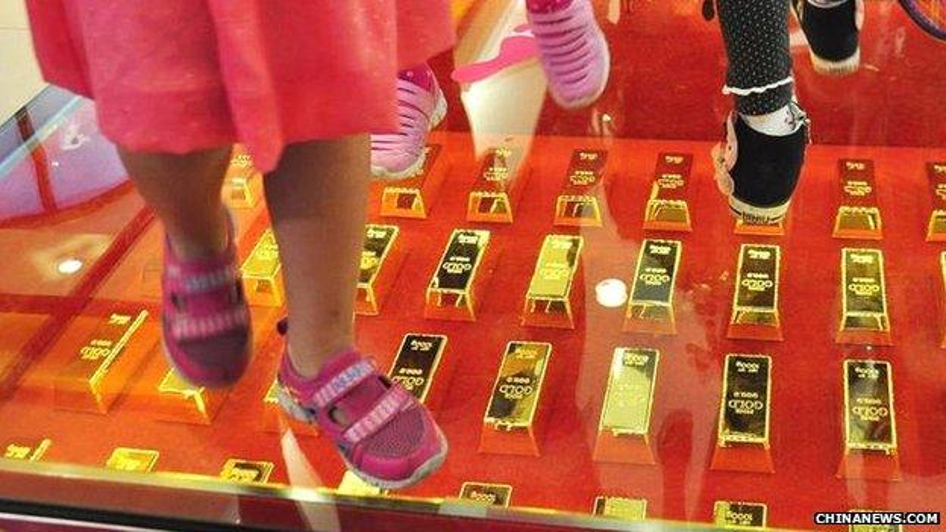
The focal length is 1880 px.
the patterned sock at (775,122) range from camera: 1.79 metres.
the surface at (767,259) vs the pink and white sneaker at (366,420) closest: The pink and white sneaker at (366,420).
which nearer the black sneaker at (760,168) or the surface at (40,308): The black sneaker at (760,168).
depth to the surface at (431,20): 1.67 metres.
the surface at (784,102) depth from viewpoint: 1.79 metres.
